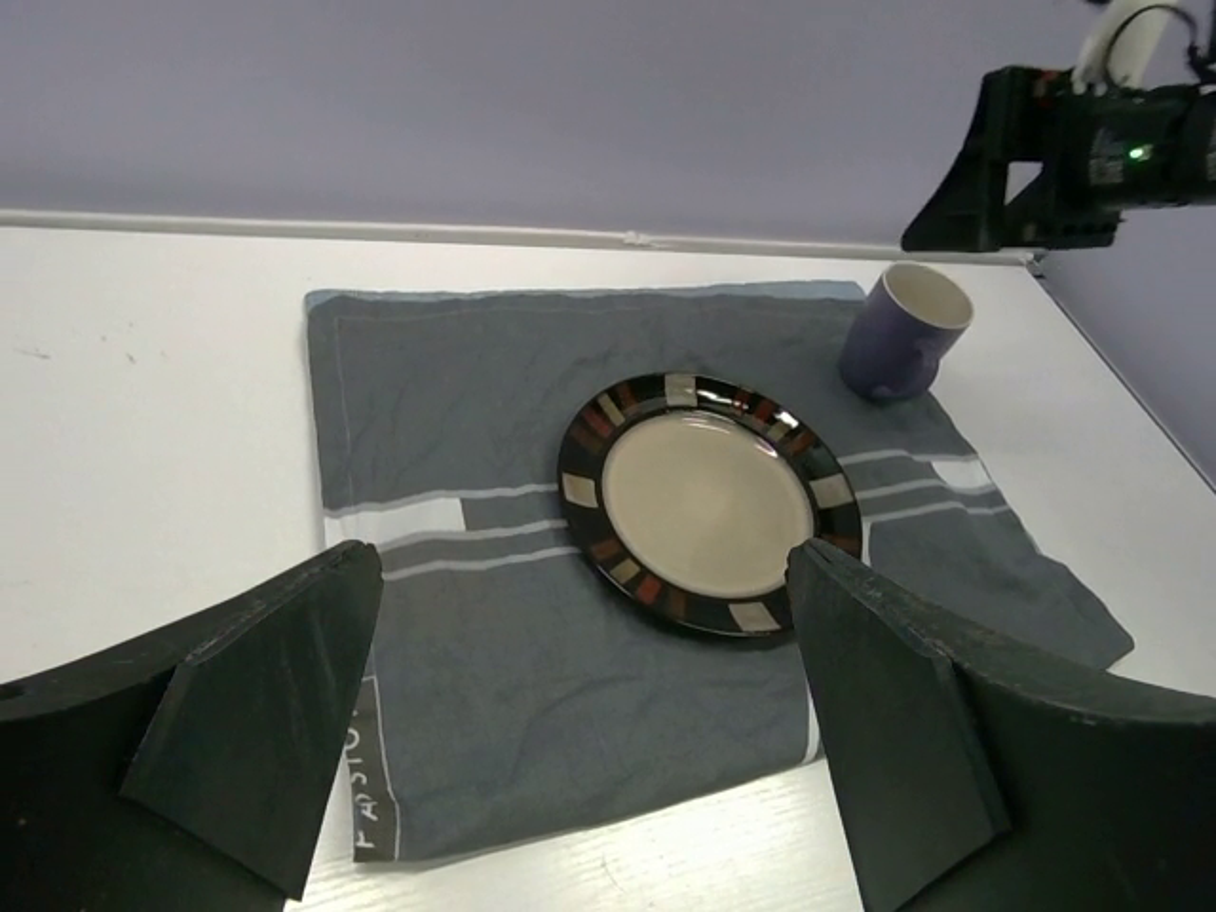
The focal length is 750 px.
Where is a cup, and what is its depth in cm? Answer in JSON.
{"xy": [914, 314], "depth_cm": 58.0}
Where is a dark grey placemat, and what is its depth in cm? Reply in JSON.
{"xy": [529, 711], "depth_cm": 41.7}
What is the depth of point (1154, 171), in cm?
37.8
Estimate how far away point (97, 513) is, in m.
0.430
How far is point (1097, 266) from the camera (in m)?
0.862
